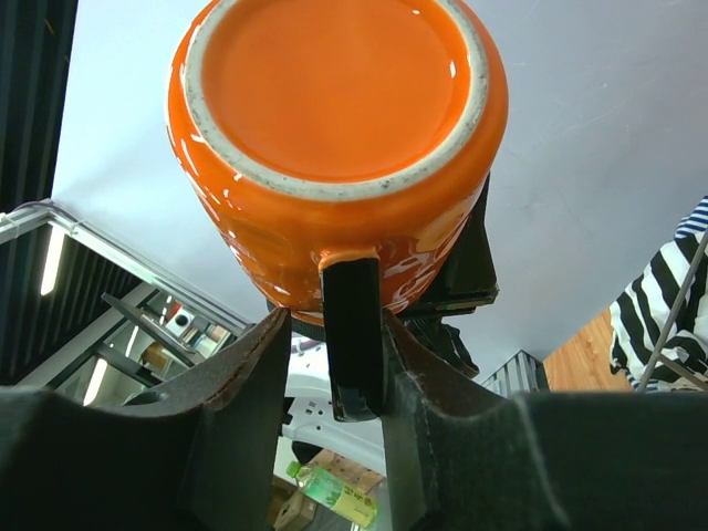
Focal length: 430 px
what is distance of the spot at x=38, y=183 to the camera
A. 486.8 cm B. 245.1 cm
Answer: B
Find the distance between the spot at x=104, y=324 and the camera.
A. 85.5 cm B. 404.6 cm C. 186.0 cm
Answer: B
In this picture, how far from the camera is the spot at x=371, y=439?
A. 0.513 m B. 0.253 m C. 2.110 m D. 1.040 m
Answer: A
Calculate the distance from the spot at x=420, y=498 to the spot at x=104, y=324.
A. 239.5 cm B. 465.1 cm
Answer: B
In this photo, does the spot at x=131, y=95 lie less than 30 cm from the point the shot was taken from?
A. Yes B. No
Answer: B
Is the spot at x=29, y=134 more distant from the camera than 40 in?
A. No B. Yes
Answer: B
